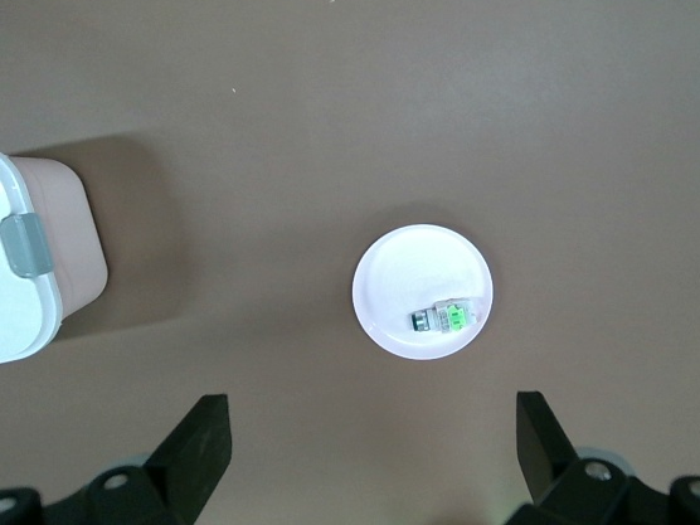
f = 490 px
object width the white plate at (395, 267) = 19 cm
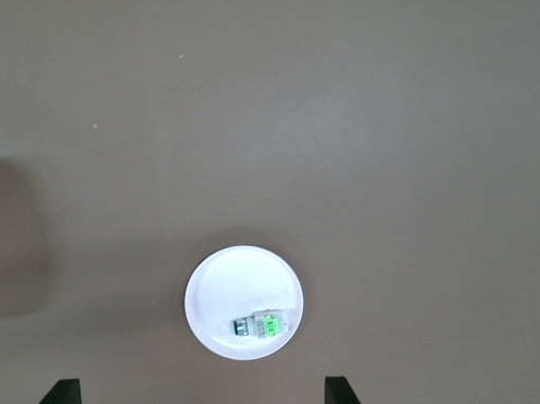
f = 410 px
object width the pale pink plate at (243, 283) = 19 cm
